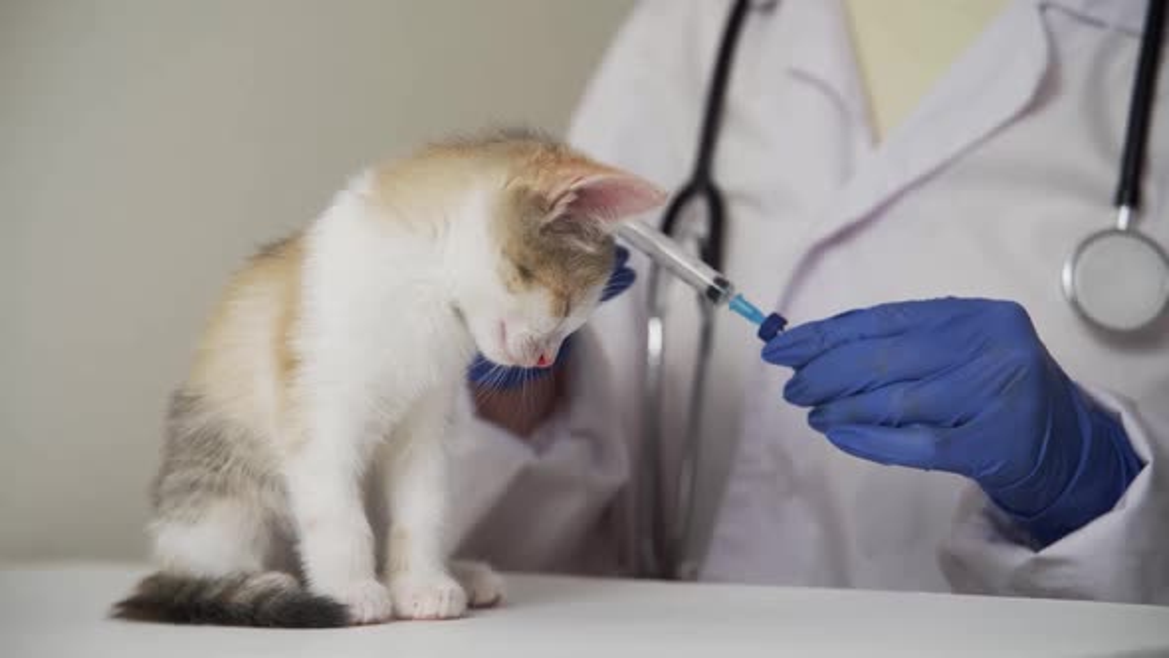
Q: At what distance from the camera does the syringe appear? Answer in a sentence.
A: From the lens, the syringe is about 0.720 m away.
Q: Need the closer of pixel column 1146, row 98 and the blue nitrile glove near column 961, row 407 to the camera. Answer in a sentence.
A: Of pixel column 1146, row 98 and the blue nitrile glove near column 961, row 407, the lower depth value goes to the blue nitrile glove near column 961, row 407.
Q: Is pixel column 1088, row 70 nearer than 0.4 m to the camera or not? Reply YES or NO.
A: NO
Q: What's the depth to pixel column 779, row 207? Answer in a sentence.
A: Pixel column 779, row 207 lies at roughly 0.894 m from the camera.
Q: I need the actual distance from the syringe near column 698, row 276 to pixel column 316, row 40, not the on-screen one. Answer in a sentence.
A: Going straight from the syringe near column 698, row 276 to pixel column 316, row 40 covers 0.235 m.
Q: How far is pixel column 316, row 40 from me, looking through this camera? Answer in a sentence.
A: The distance between the lens and pixel column 316, row 40 is 0.795 m.
